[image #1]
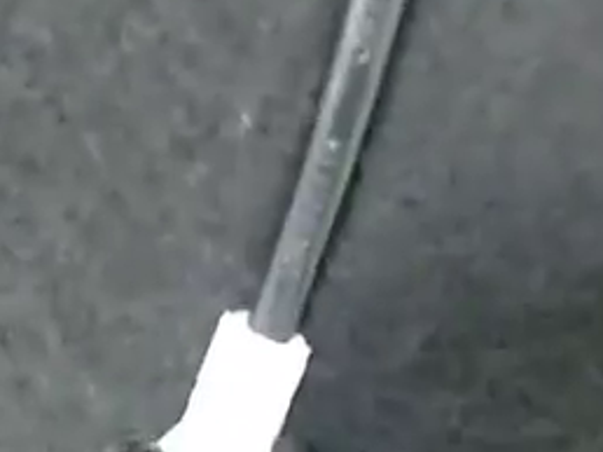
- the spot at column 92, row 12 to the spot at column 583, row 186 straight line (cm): 4.7
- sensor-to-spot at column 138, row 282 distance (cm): 10.9
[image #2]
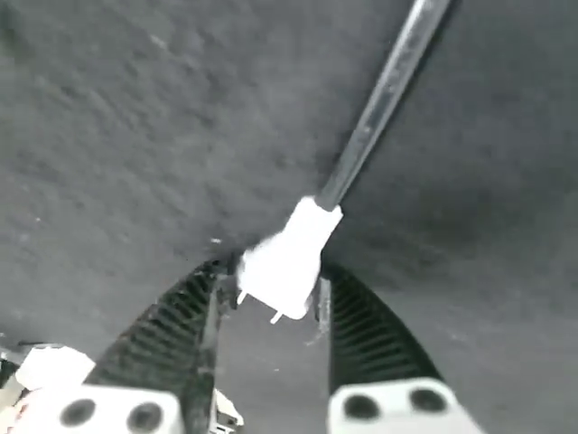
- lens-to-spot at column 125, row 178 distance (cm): 11.0
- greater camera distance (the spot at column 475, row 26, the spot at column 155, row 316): spot at column 155, row 316
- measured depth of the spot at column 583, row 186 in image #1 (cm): 9.9
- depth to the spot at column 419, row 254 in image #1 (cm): 10.4
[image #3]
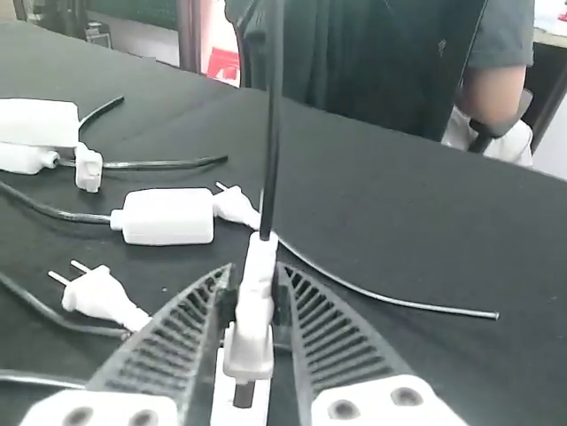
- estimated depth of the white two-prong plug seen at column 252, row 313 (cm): 12.3
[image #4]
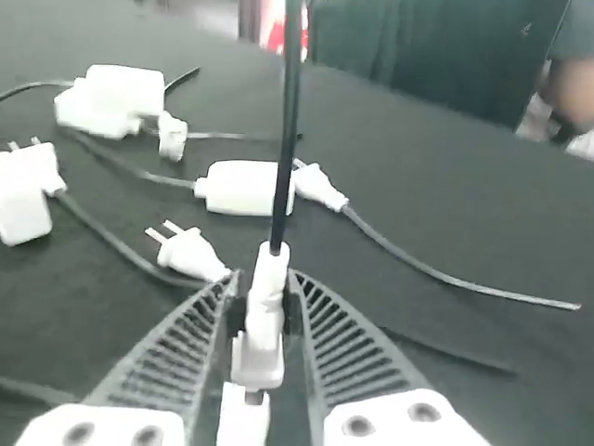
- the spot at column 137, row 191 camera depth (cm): 23.6
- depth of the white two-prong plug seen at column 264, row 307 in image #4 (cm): 12.3
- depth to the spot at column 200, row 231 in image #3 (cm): 21.7
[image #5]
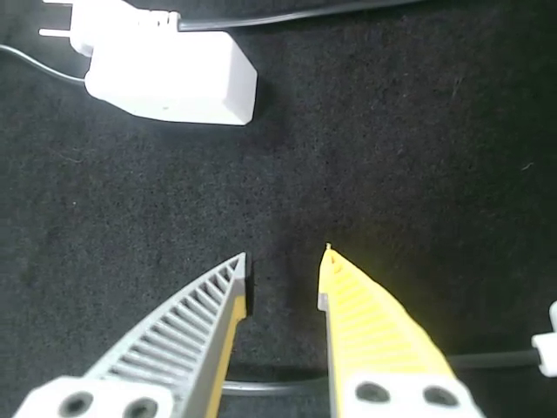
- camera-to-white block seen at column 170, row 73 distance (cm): 15.7
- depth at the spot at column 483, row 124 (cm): 15.7
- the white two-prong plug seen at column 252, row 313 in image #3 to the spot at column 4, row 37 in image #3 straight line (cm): 50.3
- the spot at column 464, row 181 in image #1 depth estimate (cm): 10.0
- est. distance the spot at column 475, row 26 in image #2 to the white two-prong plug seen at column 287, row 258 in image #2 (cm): 6.9
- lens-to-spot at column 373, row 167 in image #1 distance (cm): 10.0
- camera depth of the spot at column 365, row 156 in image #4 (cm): 29.6
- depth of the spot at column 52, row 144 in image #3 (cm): 25.8
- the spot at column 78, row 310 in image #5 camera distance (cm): 20.5
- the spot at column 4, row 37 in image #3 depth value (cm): 44.5
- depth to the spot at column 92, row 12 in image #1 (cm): 9.4
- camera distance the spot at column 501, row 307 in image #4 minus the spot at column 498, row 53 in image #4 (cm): -34.3
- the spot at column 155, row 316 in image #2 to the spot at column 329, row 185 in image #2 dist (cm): 5.3
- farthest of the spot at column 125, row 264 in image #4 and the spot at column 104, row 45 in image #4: spot at column 104, row 45 in image #4
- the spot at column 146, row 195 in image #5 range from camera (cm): 19.9
